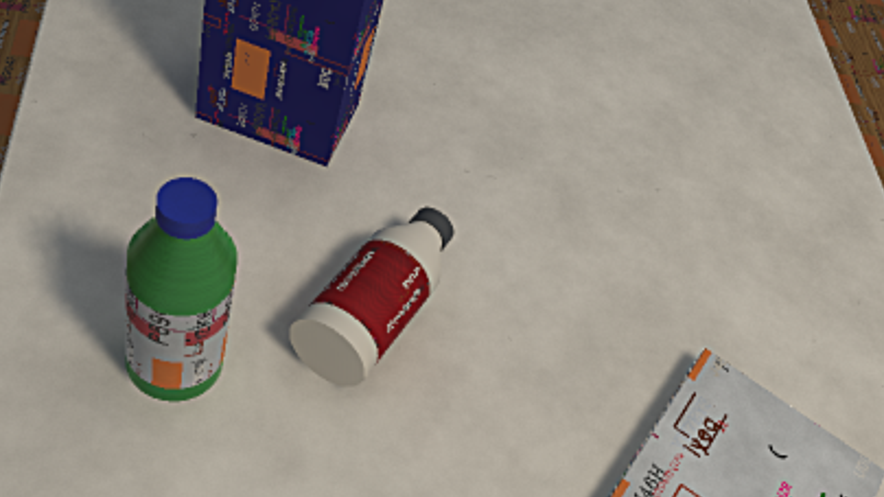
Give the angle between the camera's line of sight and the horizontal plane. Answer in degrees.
50 degrees
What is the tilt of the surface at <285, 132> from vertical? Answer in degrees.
0 degrees
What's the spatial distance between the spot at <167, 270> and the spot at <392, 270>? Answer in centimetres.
16 cm
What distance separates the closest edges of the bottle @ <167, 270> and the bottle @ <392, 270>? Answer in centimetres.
4 cm
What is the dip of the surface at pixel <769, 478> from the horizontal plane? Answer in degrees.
0 degrees
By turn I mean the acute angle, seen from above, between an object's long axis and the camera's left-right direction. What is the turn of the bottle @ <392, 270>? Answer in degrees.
60 degrees
